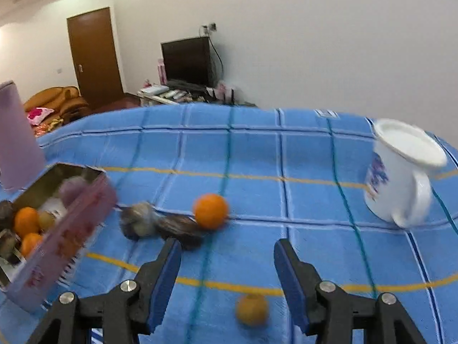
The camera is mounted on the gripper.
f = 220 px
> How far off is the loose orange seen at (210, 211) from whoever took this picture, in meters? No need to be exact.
0.21
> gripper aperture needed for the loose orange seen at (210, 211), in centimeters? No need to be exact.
4
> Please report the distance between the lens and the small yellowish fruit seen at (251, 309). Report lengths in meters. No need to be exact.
0.14
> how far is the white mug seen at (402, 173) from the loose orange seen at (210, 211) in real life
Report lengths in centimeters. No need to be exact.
20
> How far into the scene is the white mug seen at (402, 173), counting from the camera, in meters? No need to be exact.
0.17
